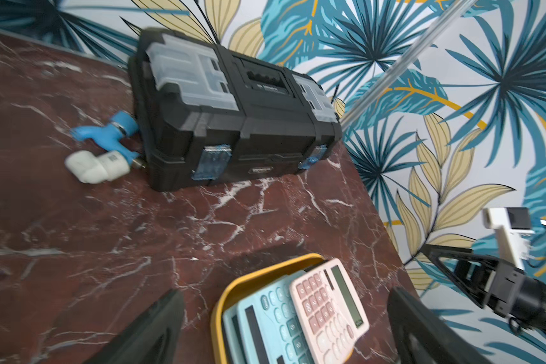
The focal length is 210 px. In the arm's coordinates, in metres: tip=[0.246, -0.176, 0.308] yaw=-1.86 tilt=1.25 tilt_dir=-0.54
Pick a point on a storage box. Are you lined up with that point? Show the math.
Storage box: pixel (218, 319)
Spot straight below the gripper: (149, 343)
Error right in the picture ~ 0.061 m
Error up in the picture ~ 0.021 m
Picture right, in the arm's axes = (cos(yaw), sin(yaw)) = (cos(-1.86), sin(-1.86)) = (-0.285, -0.958)
Picture up, in the arm's axes = (-sin(yaw), cos(yaw)) = (0.958, -0.285)
Move = error right * picture right + error up * picture up = 0.061 * (-0.285, -0.958) + 0.021 * (0.958, -0.285) = (0.003, -0.064) m
Goal = tip + move = (0.246, -0.176) + (0.003, -0.064) = (0.249, -0.240) m
Length of the move = sqrt(0.003**2 + (-0.064)**2) = 0.064 m
Lined up (within 0.02 m)? 0.064 >= 0.02, so no
